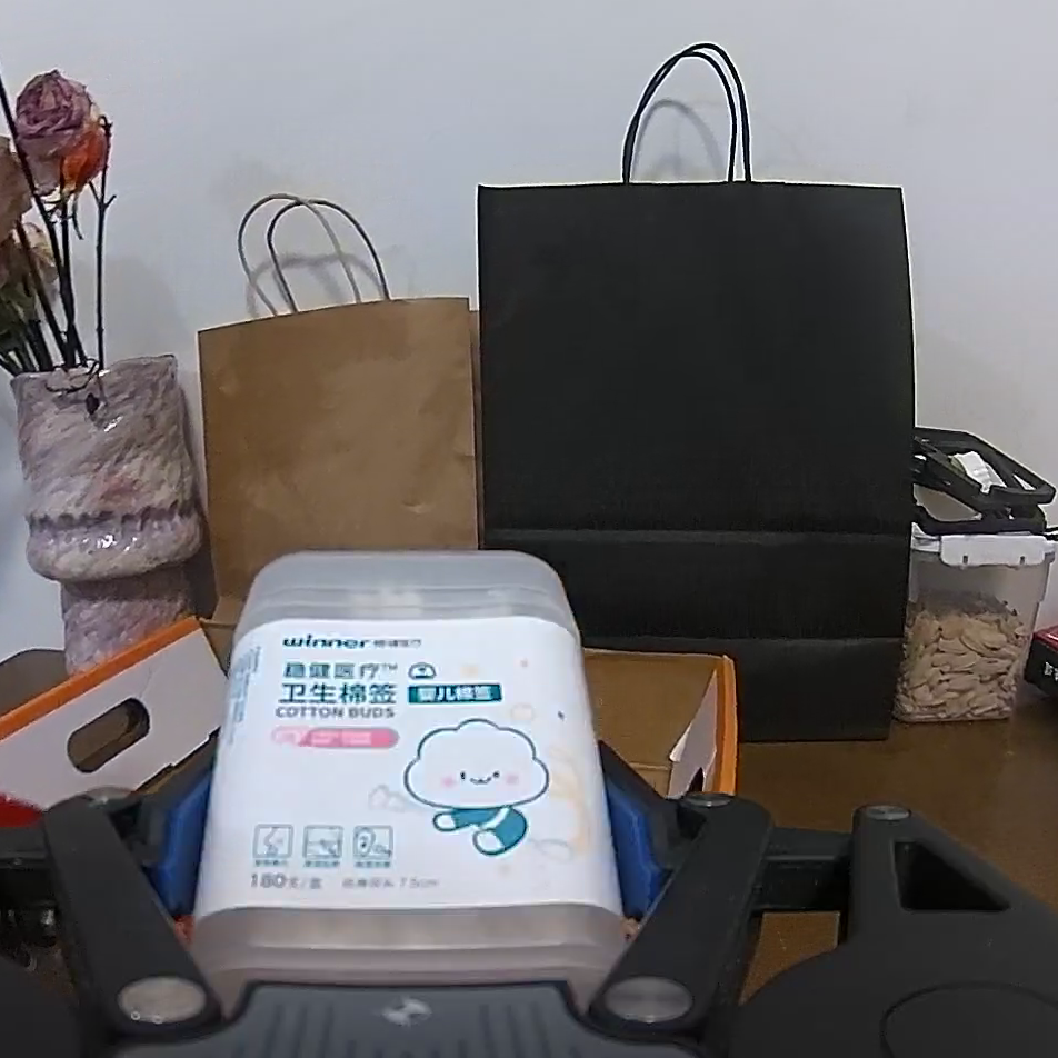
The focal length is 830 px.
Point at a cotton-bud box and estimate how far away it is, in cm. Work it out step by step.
Pixel: (407, 739)
Opposite edges: (212, 774), (602, 777)
Size in pixels = √((602 − 212)² + (777 − 774)²) = 390 px
Physical size ≈ 5.3 cm
Depth = focal length × physical size / size in pixels = 830 × 5.3 / 390 = 11.3 cm
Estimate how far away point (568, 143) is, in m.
0.498
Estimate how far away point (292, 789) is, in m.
0.104
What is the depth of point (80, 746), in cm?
39.9
